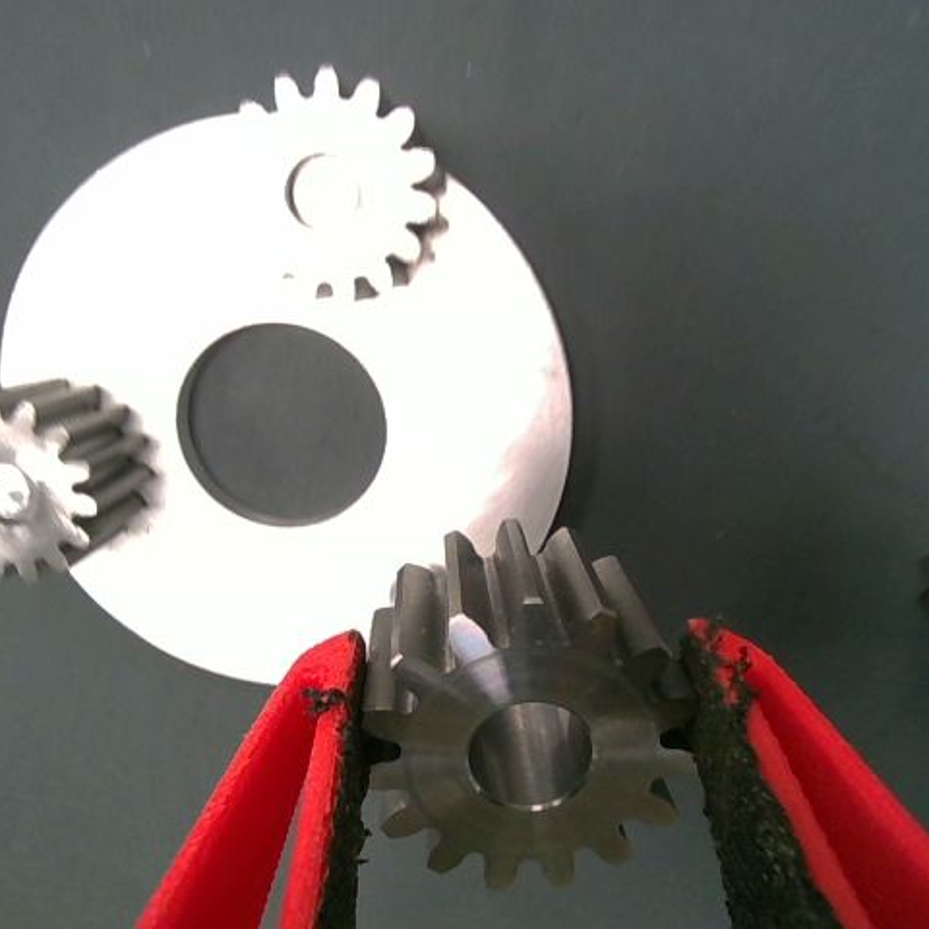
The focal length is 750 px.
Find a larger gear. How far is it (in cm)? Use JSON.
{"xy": [527, 688], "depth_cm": 8.3}
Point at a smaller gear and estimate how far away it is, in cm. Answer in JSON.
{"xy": [33, 473], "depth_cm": 15.3}
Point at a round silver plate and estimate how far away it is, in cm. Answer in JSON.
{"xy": [153, 262], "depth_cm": 16.9}
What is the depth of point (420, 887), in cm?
21.0
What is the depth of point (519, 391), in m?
0.17
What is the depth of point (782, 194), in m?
0.17
